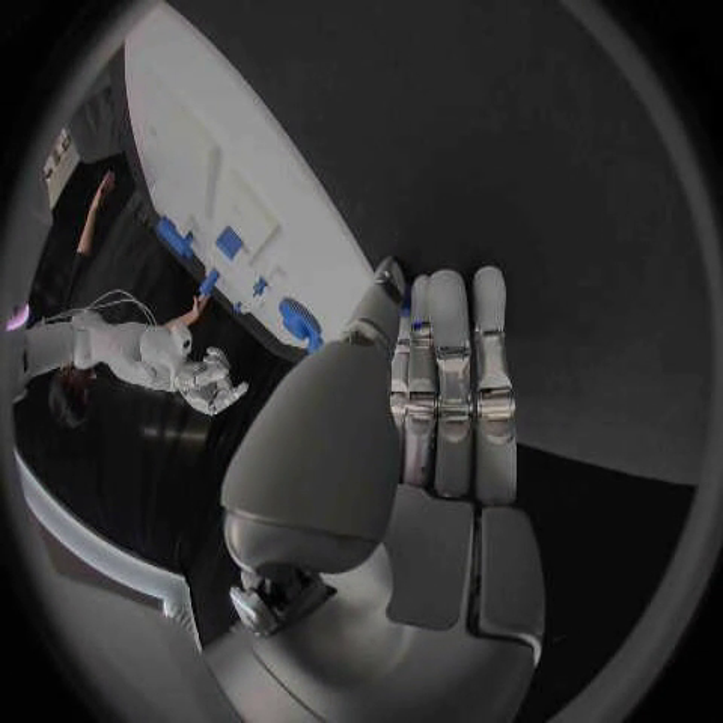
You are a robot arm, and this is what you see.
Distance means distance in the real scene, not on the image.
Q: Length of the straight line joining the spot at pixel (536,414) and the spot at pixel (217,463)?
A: 2.046m
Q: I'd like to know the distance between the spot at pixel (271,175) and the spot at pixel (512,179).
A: 0.132m
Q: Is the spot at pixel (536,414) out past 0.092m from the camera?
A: yes
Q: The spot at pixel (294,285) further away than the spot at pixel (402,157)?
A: yes
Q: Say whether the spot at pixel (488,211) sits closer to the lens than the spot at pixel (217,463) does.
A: yes
